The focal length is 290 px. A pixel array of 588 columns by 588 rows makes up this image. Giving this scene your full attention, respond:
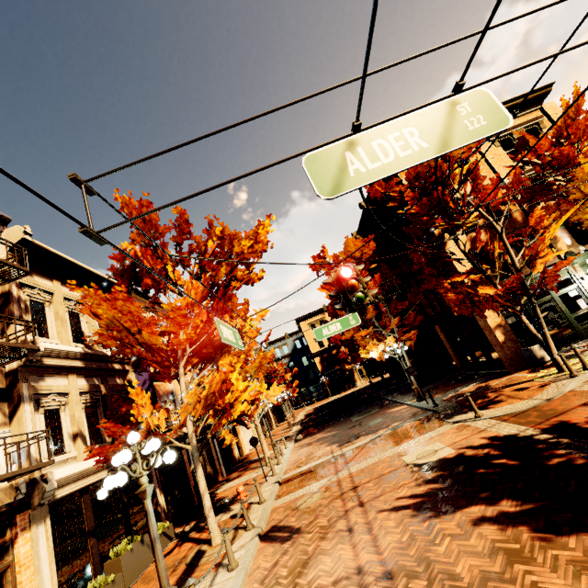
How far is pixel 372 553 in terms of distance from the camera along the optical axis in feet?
18.7

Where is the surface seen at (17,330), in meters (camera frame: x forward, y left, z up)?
(8.85, 8.31, -1.09)

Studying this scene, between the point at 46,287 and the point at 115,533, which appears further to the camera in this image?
the point at 46,287

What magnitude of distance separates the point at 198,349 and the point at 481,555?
10.2 meters

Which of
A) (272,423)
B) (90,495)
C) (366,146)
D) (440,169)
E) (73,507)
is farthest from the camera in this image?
(272,423)

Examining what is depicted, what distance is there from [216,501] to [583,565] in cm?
1419

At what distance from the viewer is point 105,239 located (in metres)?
2.53

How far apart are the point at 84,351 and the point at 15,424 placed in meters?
3.10

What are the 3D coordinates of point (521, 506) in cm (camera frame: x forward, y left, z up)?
(524, -405, -379)

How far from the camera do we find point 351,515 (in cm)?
746

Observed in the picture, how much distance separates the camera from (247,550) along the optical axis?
760 centimetres

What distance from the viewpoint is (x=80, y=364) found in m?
10.4

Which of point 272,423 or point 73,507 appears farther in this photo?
point 272,423

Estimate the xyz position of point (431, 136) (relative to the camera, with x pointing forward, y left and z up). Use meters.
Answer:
(2.43, -1.13, 1.30)

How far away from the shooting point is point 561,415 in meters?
8.00

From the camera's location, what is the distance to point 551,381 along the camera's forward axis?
10.7 m

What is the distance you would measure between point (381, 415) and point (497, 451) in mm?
10995

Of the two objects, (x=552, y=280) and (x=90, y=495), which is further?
(x=552, y=280)

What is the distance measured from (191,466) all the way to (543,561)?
51.6 feet

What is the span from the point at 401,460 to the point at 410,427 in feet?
12.0

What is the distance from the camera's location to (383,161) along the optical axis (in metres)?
2.39

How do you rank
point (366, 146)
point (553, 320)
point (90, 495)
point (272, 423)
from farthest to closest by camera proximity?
point (272, 423) → point (553, 320) → point (90, 495) → point (366, 146)

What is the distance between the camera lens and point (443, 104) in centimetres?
251
